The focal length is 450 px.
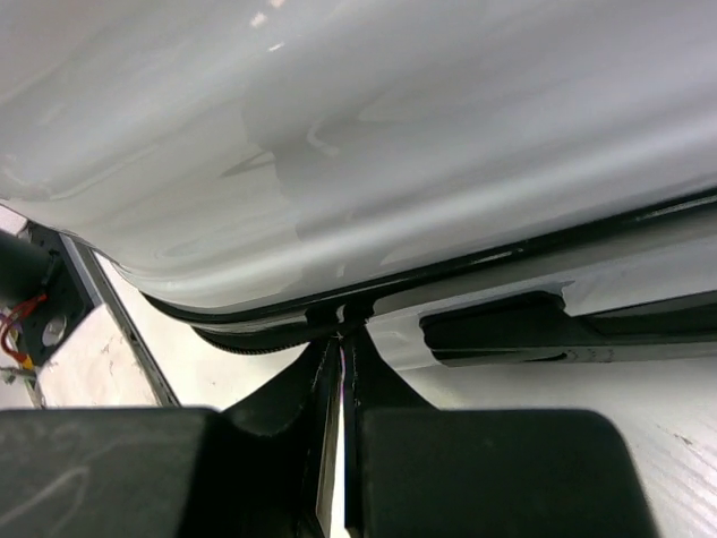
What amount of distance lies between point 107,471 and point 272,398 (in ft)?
0.18

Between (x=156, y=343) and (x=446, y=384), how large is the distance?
0.22 metres

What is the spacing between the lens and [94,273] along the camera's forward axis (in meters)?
0.41

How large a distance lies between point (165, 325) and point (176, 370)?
0.137ft

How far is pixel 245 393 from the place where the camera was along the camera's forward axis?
0.900 feet

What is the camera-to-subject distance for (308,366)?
10.2 cm

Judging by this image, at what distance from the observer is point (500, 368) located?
0.21 m

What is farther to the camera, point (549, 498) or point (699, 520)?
point (699, 520)

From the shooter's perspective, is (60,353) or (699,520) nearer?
(699,520)

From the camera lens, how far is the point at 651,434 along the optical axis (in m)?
0.17

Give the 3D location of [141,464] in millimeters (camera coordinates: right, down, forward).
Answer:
(-15, 14, 31)

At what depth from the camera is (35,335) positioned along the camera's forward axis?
0.40m

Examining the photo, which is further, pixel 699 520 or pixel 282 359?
pixel 282 359

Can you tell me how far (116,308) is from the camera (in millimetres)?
369

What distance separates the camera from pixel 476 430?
32 millimetres

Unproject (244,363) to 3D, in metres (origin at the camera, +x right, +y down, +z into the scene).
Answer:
(-0.073, 0.060, 0.285)

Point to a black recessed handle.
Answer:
(539, 326)

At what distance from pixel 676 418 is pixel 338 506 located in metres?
0.17
